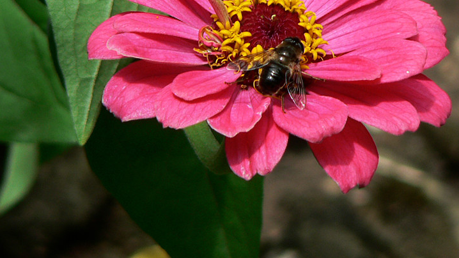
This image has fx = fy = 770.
For this image, determine the depth of the ring of yellow florets at pixel (236, 40).
roughly 5.6 inches

Need depth of the dark red flower center at pixel (271, 25) from the camera.
roughly 5.9 inches

The length of the dark red flower center at pixel (271, 25) is what?
roughly 0.5 inches

